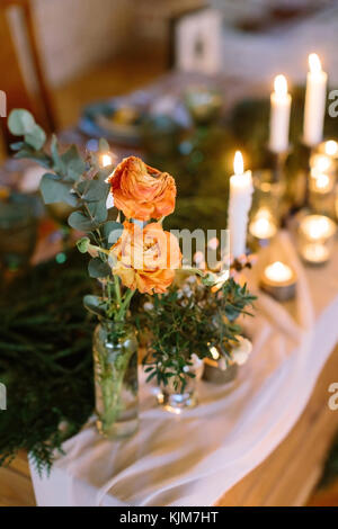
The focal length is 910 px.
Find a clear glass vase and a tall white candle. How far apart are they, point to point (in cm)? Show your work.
Clear glass vase: at (116, 378), depth ≈ 94.9 cm
Tall white candle: at (239, 205), depth ≈ 102.1 cm
Difference in the image plane ≈ 22.8 cm
Depth difference = 102.1 - 94.9 = 7.2 cm
Straight-line distance = sqrt(difference in the image plane^2 + depth difference^2) = sqrt(22.8^2 + 7.2^2) = 23.9 cm
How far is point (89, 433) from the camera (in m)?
1.01
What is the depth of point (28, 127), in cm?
83.9
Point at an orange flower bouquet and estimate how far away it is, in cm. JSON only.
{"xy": [109, 251], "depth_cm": 83.1}
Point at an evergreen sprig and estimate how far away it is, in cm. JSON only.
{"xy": [192, 328], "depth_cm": 92.9}
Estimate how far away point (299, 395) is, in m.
1.11
